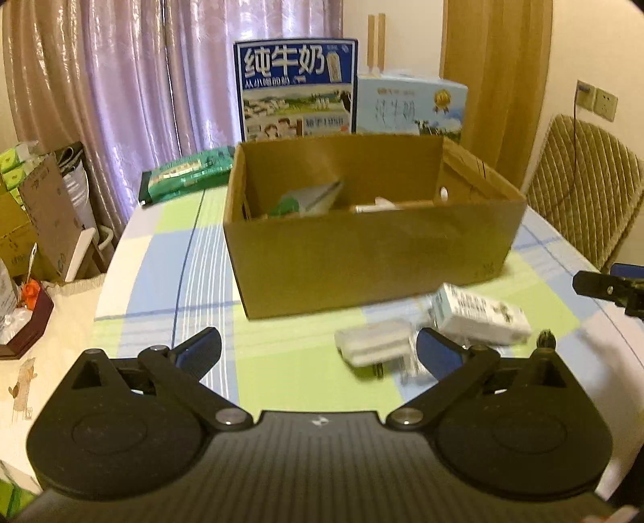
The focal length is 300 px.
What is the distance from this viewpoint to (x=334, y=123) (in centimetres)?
54.9

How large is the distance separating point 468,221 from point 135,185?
1597 mm

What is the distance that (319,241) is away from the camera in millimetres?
267

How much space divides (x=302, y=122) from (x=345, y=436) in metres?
0.563

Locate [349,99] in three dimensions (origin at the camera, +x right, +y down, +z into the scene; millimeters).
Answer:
(57, -304, 523)

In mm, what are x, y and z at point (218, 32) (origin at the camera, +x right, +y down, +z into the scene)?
(-473, -1046, 1048)

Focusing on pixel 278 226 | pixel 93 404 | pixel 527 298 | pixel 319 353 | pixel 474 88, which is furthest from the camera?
pixel 474 88

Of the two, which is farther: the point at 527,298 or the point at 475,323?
the point at 527,298

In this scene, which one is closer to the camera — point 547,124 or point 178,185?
point 178,185

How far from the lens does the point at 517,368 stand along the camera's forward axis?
0.253 feet

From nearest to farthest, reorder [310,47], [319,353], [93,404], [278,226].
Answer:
[93,404] → [278,226] → [319,353] → [310,47]

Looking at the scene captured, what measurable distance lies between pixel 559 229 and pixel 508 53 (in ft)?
1.951

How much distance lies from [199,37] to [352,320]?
1411mm

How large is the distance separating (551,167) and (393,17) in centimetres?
73.6

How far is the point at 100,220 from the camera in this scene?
134.2 cm

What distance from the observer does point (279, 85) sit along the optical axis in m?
0.475

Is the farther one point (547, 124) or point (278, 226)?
point (547, 124)

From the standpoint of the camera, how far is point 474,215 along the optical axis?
0.924 feet

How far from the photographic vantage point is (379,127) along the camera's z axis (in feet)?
1.876

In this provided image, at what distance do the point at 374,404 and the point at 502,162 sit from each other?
996mm

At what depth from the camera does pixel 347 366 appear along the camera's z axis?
282mm

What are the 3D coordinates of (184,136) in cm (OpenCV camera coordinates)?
(-66.4, -59.1, 128.8)

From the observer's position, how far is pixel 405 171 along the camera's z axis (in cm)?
47.0
